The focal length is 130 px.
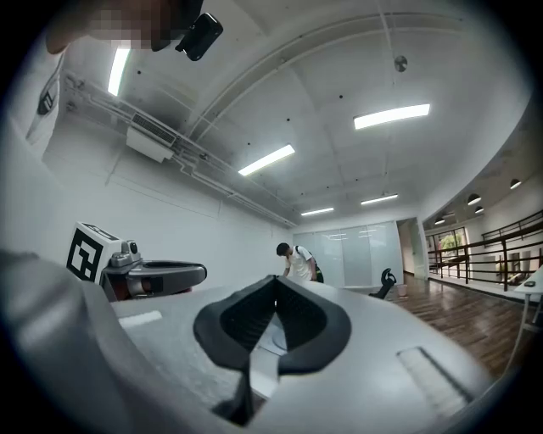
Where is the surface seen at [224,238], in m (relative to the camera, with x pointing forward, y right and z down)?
(2.505, -1.030, 0.519)

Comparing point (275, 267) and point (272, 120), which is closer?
point (272, 120)

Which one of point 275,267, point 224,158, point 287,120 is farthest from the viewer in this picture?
point 275,267

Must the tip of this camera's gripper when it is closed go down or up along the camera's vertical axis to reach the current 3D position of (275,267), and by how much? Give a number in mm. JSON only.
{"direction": "down", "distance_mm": 1503}

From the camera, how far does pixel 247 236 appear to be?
9.791 feet

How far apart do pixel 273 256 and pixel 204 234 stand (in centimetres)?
203.8

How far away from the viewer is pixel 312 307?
6.5 cm

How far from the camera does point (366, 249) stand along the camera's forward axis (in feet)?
9.718

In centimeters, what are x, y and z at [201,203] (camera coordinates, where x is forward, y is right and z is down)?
(225.5, -139.5, -18.1)

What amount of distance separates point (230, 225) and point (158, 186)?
1.564 meters

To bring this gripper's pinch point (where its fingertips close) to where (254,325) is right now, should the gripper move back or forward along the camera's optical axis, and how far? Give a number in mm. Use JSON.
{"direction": "back", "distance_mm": 33}

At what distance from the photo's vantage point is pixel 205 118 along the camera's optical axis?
4.852ft

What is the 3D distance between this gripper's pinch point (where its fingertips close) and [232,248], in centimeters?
273.6

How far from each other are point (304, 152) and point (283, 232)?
8.686 ft

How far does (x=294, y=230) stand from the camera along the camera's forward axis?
176.36 inches

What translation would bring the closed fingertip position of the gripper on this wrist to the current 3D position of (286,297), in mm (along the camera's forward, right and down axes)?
(-16, 16, 13)

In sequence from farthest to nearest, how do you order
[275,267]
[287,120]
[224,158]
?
[275,267] > [224,158] > [287,120]

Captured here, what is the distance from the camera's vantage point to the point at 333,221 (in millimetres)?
3756

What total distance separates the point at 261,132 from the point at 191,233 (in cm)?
209.2

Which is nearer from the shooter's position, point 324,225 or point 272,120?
point 272,120

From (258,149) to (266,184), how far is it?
1.091 meters

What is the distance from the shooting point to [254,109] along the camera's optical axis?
5.027ft

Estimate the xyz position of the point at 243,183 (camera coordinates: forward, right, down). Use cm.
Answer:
(288.5, -71.2, -69.1)

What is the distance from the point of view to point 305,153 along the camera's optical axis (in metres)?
2.273

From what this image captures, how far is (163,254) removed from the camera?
5.140ft

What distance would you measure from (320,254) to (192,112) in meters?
4.332

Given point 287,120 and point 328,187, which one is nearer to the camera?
point 287,120
